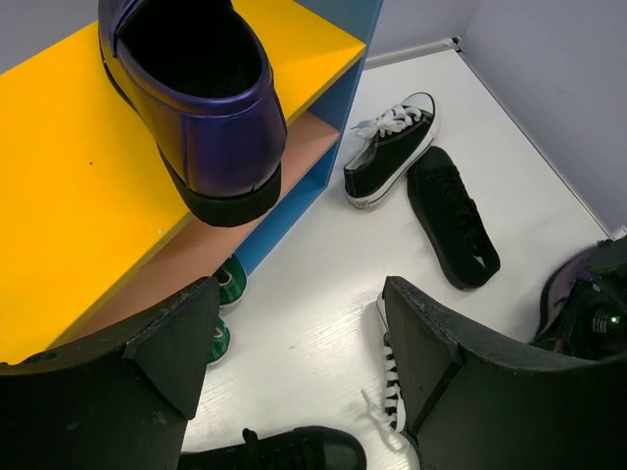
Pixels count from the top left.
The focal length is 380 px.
Query: Suppose the camera faces due south. Is the all-black shoe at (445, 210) on the east or west side of the glossy purple loafer?
Result: West
Query: Suppose the planner flips the frame vertically. Which side, right or left, holds the glossy purple loafer?
Result: Left
Query: Would turning the camera left swing it away from or toward the all-black shoe?
Result: Away from
Query: In a top-to-bottom list of what's in the photo, would the all-black shoe be placed after the glossy purple loafer?
Result: Yes
